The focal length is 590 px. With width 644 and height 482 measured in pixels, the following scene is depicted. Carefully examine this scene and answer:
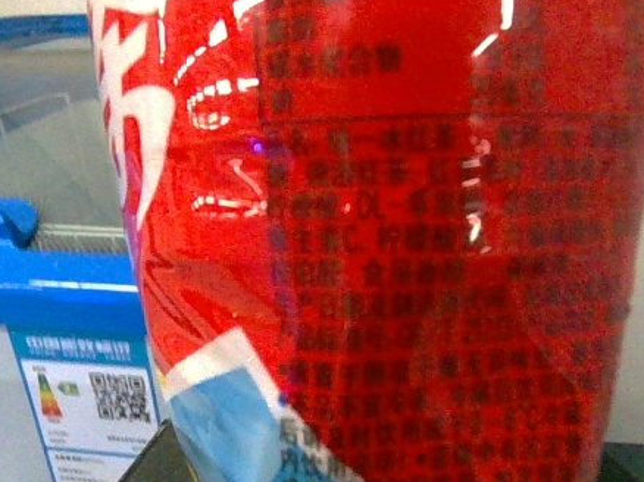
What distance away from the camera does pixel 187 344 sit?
6.4 centimetres

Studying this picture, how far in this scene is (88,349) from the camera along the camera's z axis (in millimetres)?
223

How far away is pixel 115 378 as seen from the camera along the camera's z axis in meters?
0.230

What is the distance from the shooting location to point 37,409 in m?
0.244

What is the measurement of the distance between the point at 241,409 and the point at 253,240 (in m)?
0.018

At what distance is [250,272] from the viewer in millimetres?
61

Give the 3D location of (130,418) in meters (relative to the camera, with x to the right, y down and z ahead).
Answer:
(-0.079, 0.073, 0.239)

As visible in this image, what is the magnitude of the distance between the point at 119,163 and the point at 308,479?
4.2cm

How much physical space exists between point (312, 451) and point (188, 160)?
3.3cm

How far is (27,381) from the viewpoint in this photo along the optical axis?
23.8 centimetres

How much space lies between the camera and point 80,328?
8.57 inches

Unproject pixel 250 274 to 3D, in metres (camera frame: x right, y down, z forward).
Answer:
(-0.007, 0.003, 0.061)

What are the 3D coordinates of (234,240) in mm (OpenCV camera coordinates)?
(-9, 0, 61)

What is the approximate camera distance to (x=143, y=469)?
7.0 centimetres

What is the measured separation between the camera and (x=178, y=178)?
63 millimetres
